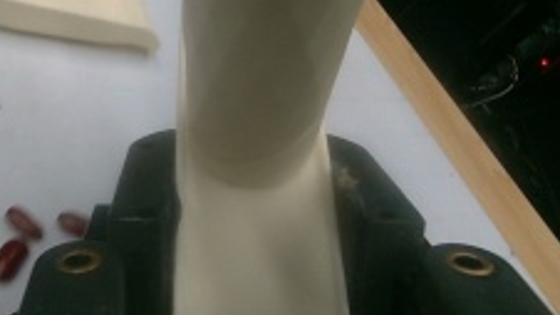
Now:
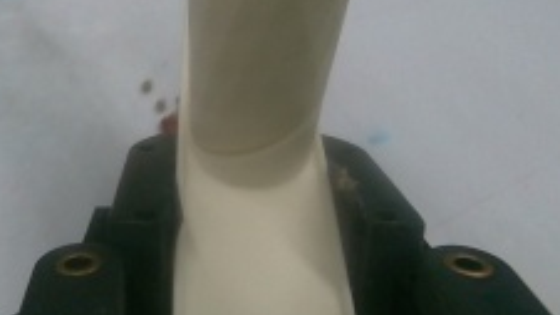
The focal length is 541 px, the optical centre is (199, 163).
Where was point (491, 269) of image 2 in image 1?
on the gripper
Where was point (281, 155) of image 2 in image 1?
moved
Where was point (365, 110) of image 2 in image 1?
out of view
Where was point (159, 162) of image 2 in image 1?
on the gripper
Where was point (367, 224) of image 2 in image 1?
on the gripper
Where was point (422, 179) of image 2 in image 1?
out of view
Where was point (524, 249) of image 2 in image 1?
out of view
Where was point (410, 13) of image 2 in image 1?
out of view
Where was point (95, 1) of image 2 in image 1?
out of view
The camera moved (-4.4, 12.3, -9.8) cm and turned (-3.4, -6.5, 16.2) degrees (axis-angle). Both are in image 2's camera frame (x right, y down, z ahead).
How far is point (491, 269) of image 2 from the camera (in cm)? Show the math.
In image 1: it moves with the camera, so can't triangulate
Estimated depth ~ 7.1 cm
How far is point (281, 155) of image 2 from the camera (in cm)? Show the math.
In image 1: it moved, so can't triangulate
Estimated depth ~ 9.6 cm
